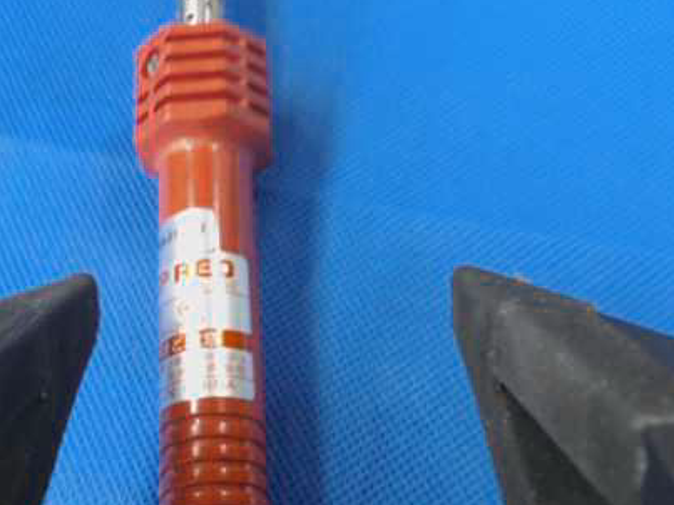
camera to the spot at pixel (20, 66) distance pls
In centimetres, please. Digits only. 22.8
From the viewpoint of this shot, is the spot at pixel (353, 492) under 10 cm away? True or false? false
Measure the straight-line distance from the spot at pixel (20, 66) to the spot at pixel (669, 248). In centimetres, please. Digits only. 13.6
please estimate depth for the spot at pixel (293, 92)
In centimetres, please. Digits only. 22.1
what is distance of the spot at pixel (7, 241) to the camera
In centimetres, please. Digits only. 20.8
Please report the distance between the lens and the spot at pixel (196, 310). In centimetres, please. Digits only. 16.7
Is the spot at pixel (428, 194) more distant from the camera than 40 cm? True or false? false
